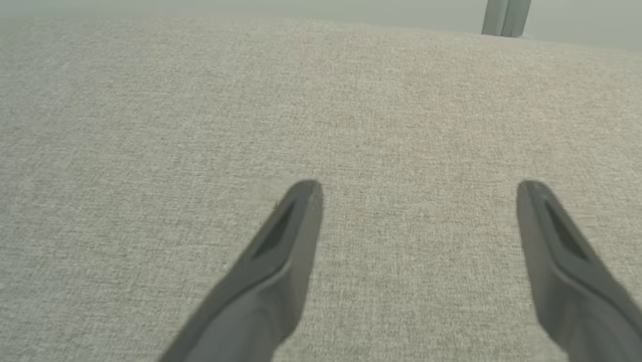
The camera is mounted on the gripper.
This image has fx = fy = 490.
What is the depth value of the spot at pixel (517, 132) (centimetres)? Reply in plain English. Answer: Along the camera's viewing axis, the spot at pixel (517, 132) is 28.2 centimetres out.
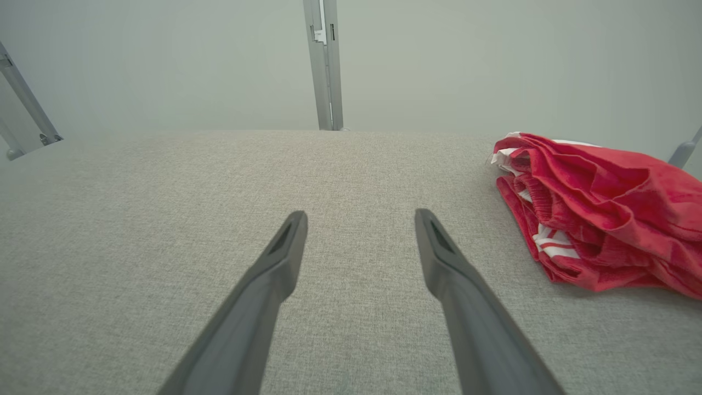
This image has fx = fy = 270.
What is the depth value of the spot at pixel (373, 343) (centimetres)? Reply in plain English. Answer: Along the camera's viewing axis, the spot at pixel (373, 343) is 17.5 centimetres out.
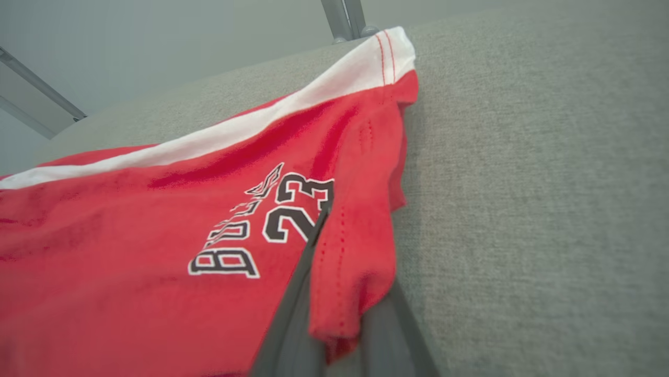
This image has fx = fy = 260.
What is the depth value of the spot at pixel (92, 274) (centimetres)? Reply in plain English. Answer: Along the camera's viewing axis, the spot at pixel (92, 274) is 12.4 centimetres out.
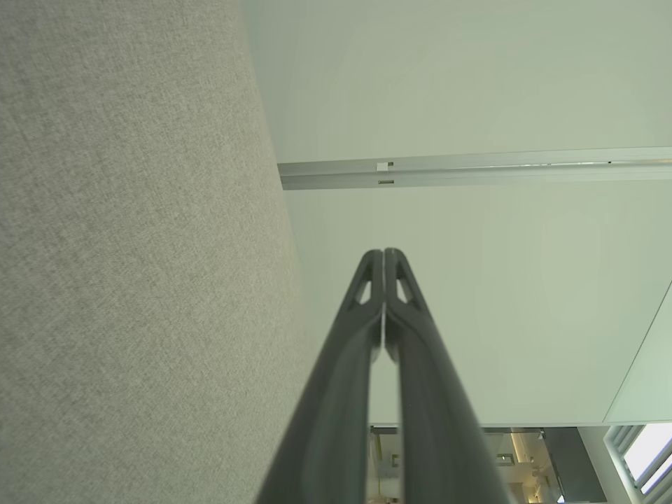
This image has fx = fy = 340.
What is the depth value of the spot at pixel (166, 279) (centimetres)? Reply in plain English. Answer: Along the camera's viewing axis, the spot at pixel (166, 279) is 22.1 centimetres out.
